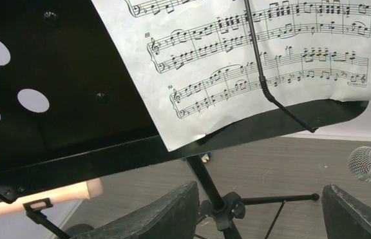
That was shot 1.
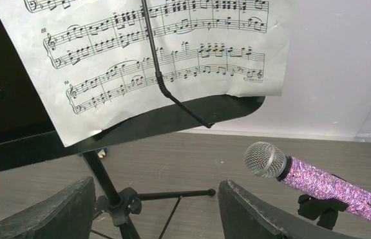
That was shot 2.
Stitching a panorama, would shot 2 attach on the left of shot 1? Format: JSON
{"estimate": "no"}

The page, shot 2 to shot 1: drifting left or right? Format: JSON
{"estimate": "right"}

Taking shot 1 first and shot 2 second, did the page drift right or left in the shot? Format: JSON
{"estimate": "left"}

